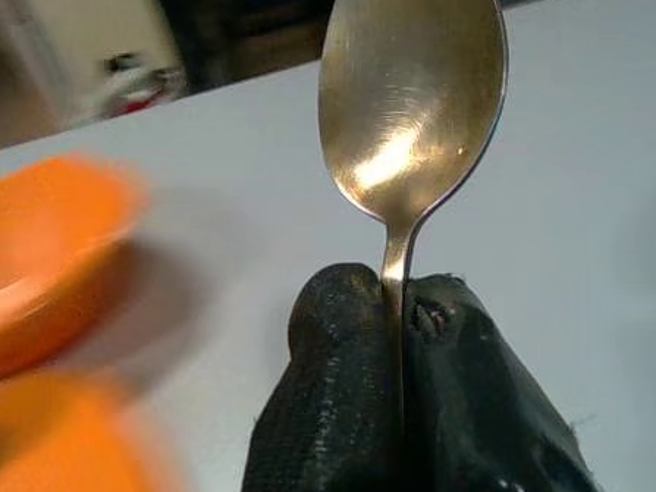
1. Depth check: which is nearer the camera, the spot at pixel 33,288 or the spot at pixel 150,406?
the spot at pixel 150,406
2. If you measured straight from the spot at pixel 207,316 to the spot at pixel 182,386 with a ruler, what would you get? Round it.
approx. 5 cm
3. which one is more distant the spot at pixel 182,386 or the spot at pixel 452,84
the spot at pixel 182,386
